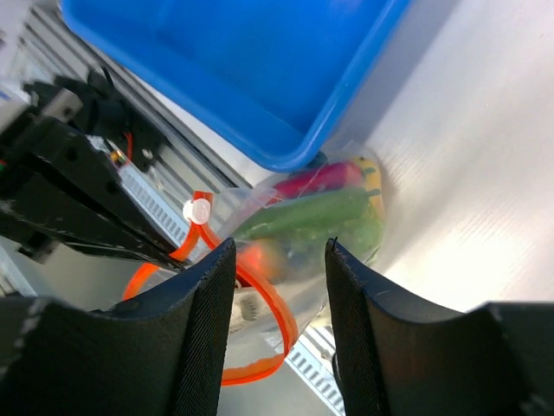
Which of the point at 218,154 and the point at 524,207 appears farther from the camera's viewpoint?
the point at 218,154

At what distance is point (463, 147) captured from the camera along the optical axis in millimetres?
377

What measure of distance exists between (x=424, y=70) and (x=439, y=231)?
191 mm

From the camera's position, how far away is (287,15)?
0.444 meters

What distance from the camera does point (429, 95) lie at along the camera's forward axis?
1.269 ft

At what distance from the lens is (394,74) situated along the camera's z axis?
1.313 ft

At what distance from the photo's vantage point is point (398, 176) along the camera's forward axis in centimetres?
40.6

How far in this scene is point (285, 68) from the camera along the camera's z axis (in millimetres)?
452

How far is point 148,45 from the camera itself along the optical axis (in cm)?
49.6

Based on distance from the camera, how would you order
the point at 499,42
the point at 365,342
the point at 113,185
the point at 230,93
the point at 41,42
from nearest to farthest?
the point at 365,342, the point at 113,185, the point at 499,42, the point at 230,93, the point at 41,42

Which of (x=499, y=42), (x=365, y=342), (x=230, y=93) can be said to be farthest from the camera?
(x=230, y=93)

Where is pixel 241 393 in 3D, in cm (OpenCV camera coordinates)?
(-5.9, 29.7, 51.9)

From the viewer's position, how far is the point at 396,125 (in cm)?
40.4

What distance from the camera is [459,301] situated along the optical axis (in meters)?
0.389

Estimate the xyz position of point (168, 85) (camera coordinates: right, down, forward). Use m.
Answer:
(-0.127, -0.140, 0.385)

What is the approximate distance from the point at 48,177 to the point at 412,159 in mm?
364

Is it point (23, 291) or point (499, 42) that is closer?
point (499, 42)

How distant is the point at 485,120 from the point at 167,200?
1.508ft

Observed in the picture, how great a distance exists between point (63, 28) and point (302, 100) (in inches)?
19.68

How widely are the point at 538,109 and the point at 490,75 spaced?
62 mm

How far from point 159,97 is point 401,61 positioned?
371 millimetres

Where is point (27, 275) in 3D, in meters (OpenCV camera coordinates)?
(-0.555, 0.154, 0.725)
